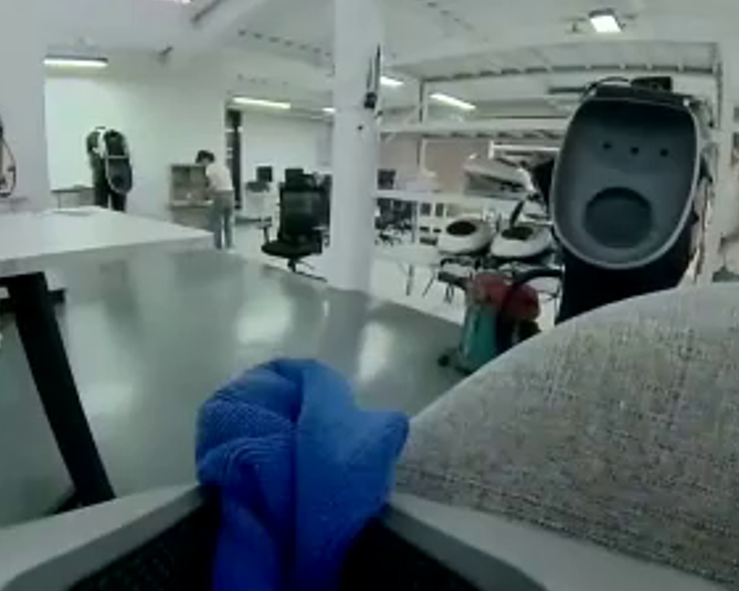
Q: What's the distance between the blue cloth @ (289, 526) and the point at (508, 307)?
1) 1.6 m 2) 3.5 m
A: 1)
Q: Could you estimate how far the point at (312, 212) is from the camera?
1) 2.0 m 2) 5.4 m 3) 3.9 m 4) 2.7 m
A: 3)
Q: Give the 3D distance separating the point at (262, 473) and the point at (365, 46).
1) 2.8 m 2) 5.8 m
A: 1)
